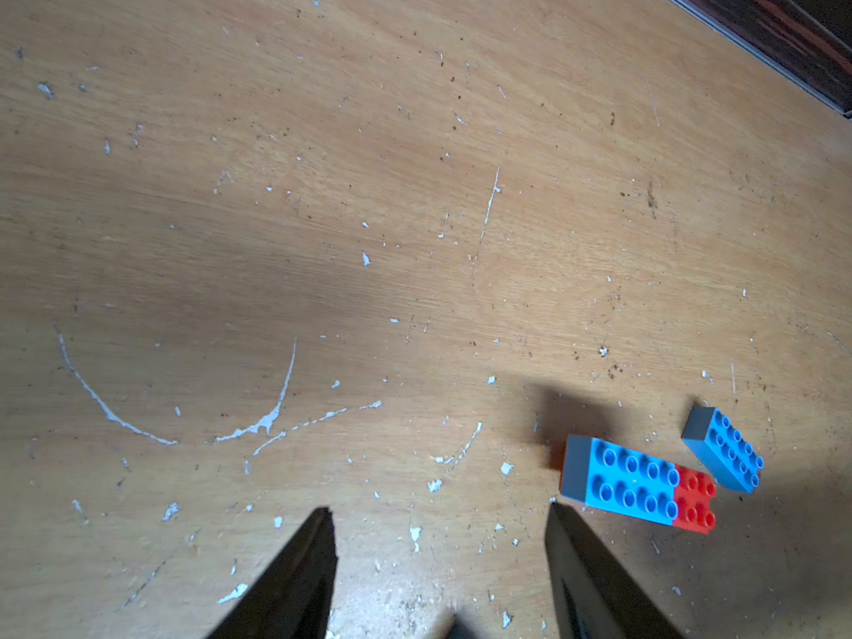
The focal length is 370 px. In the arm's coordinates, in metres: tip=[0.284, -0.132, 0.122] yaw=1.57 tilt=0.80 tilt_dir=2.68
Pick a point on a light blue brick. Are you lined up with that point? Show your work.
Light blue brick: at (714, 440)
Going straight down, the gripper lands at: (343, 461)
Gap right in the picture ≈ 0.281 m
Gap up in the picture ≈ 0.002 m
Picture right, in the arm's axes = (cos(yaw), sin(yaw)) = (cos(1.57), sin(1.57)) = (0.001, 1.000)
Picture up, in the arm's axes = (-sin(yaw), cos(yaw)) = (-1.000, 0.001)
Move = gap right · picture right + gap up · picture up = 0.281 · (0.001, 1.000) + 0.002 · (-1.000, 0.001) = (-0.002, 0.281) m
Goal = tip + move = (0.284, -0.132) + (-0.002, 0.281) = (0.282, 0.149) m
Distance to move = √((-0.002)² + 0.281²) = 0.281 m
Lined up (within 0.02 m)? 0.281 ≥ 0.02, so no
